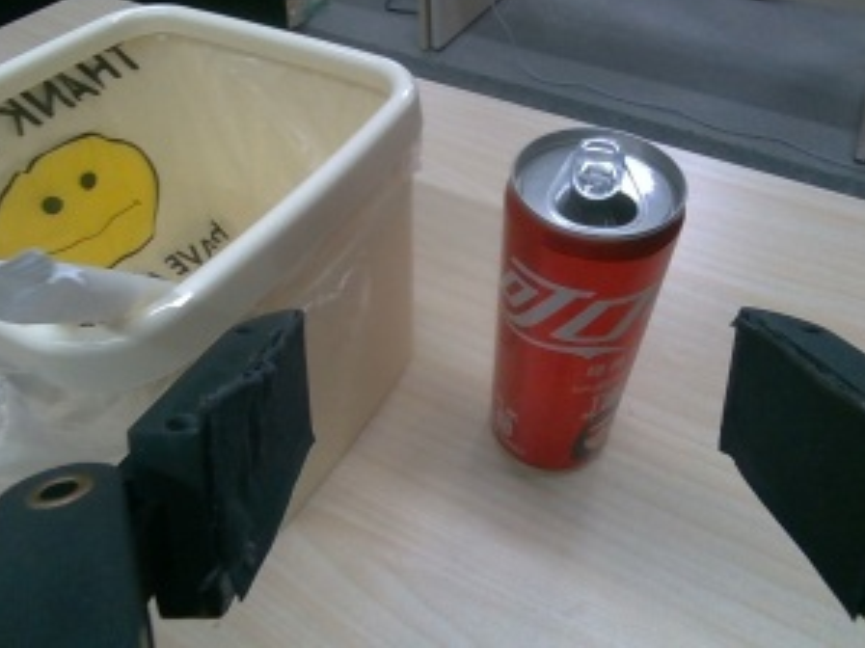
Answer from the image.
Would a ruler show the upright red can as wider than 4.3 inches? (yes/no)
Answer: no
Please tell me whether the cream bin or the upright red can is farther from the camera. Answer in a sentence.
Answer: It's the cream bin.
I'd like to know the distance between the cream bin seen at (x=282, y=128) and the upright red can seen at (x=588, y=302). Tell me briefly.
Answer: Close to 6.7 inches.
